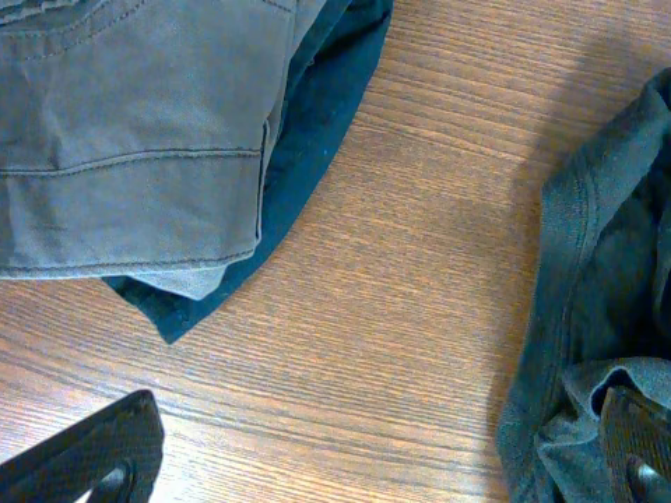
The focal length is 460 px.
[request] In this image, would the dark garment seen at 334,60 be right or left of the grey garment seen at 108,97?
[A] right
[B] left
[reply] A
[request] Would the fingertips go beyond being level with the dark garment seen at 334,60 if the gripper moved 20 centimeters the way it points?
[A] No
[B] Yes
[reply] B
